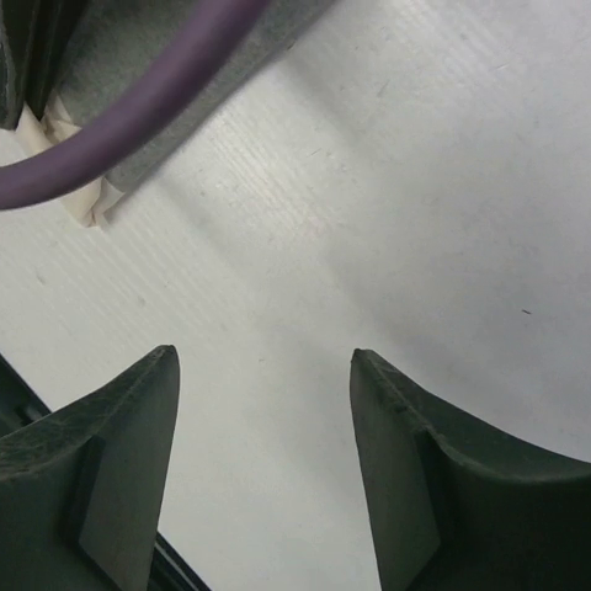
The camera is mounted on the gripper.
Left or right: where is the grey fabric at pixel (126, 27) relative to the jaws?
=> left
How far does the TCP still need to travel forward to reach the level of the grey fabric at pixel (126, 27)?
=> about 14.2 cm
